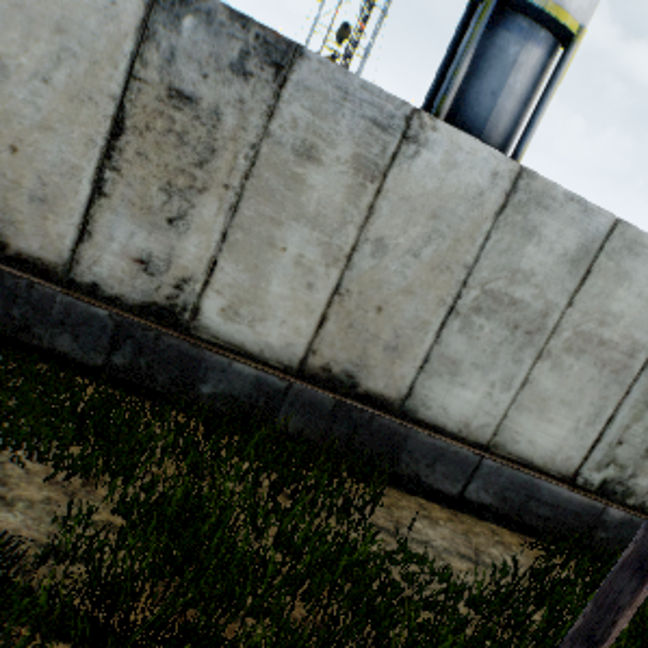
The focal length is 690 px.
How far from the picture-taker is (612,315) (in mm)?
7555

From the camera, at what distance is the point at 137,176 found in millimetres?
6921

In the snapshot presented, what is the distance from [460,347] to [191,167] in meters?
3.28

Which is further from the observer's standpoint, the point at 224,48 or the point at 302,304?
the point at 302,304

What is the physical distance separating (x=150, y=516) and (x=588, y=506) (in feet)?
18.2

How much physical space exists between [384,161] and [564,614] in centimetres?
500

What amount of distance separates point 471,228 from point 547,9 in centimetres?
1904

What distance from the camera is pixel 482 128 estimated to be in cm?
2441

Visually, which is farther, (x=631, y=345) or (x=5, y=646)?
(x=631, y=345)

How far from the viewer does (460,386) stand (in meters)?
7.69

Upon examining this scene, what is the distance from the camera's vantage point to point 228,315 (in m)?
7.33

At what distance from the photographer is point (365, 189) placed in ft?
23.1

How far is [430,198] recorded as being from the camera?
7.11 meters

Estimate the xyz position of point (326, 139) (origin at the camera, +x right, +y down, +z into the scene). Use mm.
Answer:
(55, -1701, 6912)

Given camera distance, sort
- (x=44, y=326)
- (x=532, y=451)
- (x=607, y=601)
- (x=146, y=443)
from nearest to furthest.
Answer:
(x=607, y=601), (x=146, y=443), (x=44, y=326), (x=532, y=451)

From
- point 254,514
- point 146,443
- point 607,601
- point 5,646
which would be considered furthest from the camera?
point 146,443

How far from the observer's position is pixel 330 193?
705cm

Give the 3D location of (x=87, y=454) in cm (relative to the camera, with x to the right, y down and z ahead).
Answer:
(-188, 107, 566)

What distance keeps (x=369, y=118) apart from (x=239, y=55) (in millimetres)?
1277

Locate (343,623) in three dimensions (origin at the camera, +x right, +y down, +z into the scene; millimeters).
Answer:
(147, 2197, 4838)

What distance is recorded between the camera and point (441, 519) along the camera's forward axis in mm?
7746

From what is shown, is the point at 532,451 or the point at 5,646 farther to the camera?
the point at 532,451

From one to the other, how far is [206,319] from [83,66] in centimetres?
246
